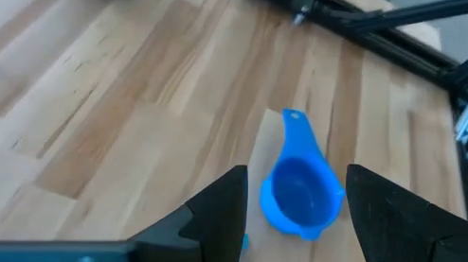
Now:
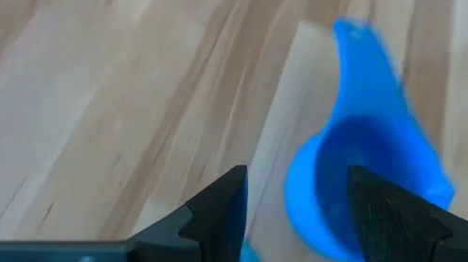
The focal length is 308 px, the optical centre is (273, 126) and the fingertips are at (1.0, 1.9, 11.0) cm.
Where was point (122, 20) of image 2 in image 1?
[173, 114]
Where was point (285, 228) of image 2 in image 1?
[260, 219]
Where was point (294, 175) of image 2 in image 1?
[263, 191]
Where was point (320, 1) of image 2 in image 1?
[277, 98]
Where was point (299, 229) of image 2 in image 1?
[268, 218]
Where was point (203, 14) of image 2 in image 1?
[212, 109]
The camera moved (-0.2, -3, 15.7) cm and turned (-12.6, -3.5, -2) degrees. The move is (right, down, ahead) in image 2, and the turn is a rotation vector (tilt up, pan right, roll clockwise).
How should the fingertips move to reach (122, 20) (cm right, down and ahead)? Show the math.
In image 1: (173, 114)
Lens distortion: small
Without the rotation = (173, 114) rotated by (12.6, 3.5, 2) degrees = (192, 42)
Shift in x = 192 - 122 = 70 px
Pixels from centre = 192 - 273 = -81 px
Depth = (focal length * move right - pixels from centre * move ahead) / shift = (308 * (-0.2) - (-81) * 15.7) / 70 = (-61.6 - (-1271.7)) / 70 = 1210.1 / 70 = 17.3 cm
Right of the camera = (x - centre x) * depth / focal length = (122 - 273) * 17.3 / 308 = -8.5 cm
Down from the camera = (y - centre y) * depth / focal length = (20 - 126) * 17.3 / 308 = -6.0 cm
From the fingertips = (right, down, depth) - fingertips = (-8.5, -6.0, 17.3) - (1.0, 1.9, 11.0) = (-9.5, -7.9, 6.3) cm
Would the fingertips close on that exact spot? no
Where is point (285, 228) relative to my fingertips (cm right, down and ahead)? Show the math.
In image 1: (260, 219)
Lens distortion: small
Without the rotation = (260, 219) rotated by (12.6, 3.5, 2) degrees = (277, 148)
Shift in y = 148 - 228 = -80 px
Pixels from centre = 148 - 126 = 22 px
Depth = (focal length * move down - pixels from centre * move ahead) / shift = (308 * (-3) - 22 * 15.7) / (-80) = (-924 - 345.4) / (-80) = -1269.4 / (-80) = 15.9 cm
Right of the camera = (x - centre x) * depth / focal length = (285 - 273) * 15.9 / 308 = 0.6 cm
Down from the camera = (y - centre y) * depth / focal length = (228 - 126) * 15.9 / 308 = 5.3 cm
From the fingertips = (right, down, depth) - fingertips = (0.6, 5.3, 15.9) - (1.0, 1.9, 11.0) = (-0.4, 3.4, 4.9) cm
Would the fingertips close on that exact spot? no
